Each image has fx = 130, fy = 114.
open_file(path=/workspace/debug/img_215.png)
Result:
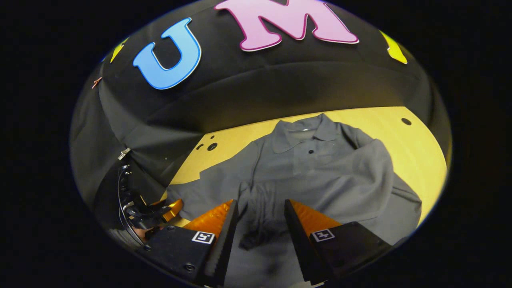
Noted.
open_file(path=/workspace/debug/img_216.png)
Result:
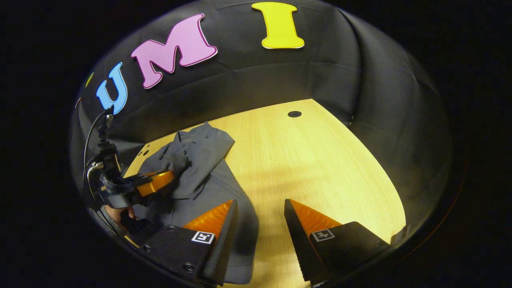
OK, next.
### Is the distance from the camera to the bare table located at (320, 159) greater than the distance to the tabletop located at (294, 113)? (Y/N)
N

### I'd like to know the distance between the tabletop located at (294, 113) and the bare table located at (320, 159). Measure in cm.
Close to 26.0 cm.

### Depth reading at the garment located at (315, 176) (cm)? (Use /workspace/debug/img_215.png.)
Around 27.2 cm.

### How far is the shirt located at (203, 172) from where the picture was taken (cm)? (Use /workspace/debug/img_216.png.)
The shirt located at (203, 172) sits about 29.9 cm away.

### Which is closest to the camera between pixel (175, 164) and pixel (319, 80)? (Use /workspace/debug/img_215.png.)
Pixel (319, 80) is the nearer one.

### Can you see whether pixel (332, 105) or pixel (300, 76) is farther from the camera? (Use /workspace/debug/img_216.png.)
Pixel (332, 105) lies farther out.

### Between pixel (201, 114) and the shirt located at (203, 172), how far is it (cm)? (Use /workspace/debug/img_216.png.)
Just about 37.9 cm.

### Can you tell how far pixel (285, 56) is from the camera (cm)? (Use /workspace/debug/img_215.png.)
Looks like 26.8 cm.

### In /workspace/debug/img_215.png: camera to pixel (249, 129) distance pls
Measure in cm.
The camera is 53.7 cm from pixel (249, 129).

